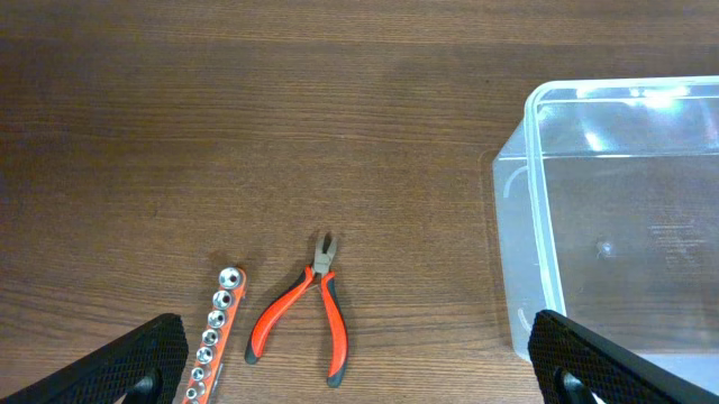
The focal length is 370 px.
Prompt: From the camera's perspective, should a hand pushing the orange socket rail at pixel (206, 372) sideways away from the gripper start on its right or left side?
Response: Right.

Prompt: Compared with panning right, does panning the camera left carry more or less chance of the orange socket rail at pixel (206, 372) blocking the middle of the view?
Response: More.

